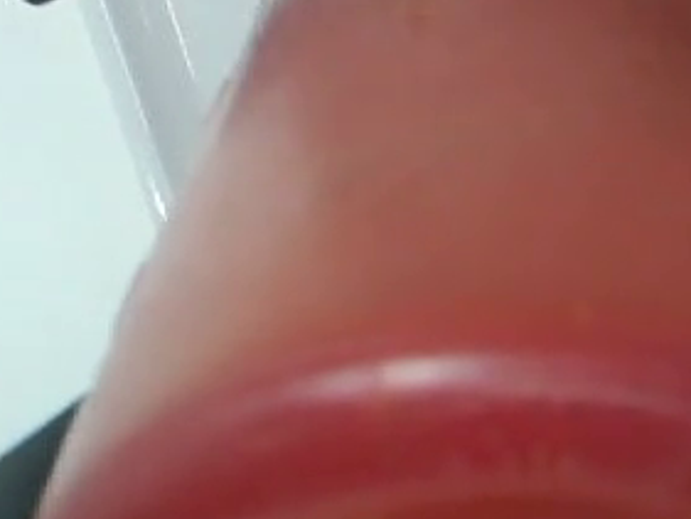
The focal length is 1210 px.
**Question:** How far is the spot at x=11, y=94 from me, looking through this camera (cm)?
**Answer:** 31.6

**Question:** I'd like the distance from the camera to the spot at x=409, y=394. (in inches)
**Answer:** 2.3

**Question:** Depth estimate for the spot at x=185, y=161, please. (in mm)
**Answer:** 299

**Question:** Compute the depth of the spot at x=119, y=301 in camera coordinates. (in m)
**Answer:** 0.310

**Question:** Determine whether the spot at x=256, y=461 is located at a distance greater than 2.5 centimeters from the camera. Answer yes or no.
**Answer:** Yes

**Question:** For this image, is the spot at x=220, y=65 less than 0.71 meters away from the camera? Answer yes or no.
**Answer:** Yes

